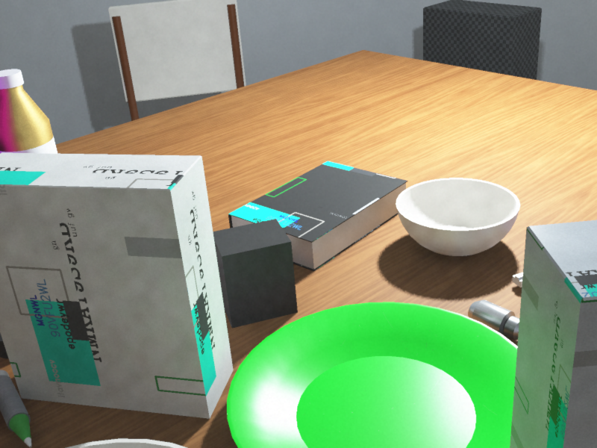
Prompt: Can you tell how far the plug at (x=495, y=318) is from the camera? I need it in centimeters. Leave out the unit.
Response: 58.9

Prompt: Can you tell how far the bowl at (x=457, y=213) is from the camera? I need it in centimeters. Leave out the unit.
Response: 77.8

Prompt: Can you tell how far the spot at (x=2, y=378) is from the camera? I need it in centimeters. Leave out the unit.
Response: 57.4

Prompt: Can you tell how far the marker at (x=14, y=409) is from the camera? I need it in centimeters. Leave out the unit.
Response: 53.9

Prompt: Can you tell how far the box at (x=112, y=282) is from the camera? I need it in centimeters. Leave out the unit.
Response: 49.8

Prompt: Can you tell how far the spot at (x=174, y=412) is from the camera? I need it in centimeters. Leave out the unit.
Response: 54.2

